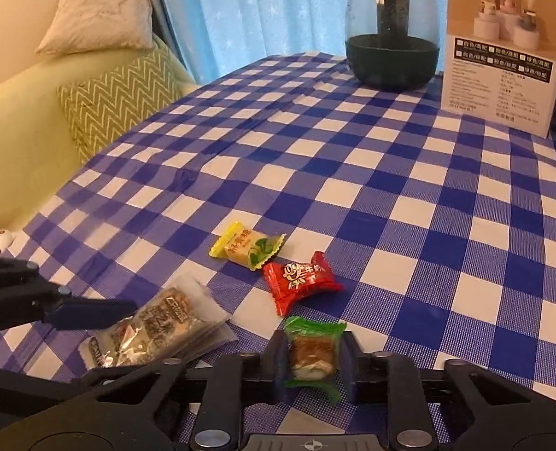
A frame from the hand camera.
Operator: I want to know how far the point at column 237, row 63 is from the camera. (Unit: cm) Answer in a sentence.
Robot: The z-distance from the camera to the point at column 237, row 63 is 110.5 cm.
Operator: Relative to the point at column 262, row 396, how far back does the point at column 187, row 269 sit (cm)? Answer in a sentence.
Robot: The distance from the camera to the point at column 187, row 269 minus the distance to the point at column 262, row 396 comes out to 13.8 cm.
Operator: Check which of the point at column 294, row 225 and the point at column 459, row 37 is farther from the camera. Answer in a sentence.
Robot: Between the point at column 294, row 225 and the point at column 459, row 37, the one lying at greater depth is the point at column 459, row 37.
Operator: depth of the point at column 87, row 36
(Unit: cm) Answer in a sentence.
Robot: The camera sees the point at column 87, row 36 at a depth of 95.5 cm.
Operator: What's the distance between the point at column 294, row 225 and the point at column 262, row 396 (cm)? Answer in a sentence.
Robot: The distance separating the point at column 294, row 225 and the point at column 262, row 396 is roughly 16.0 cm.
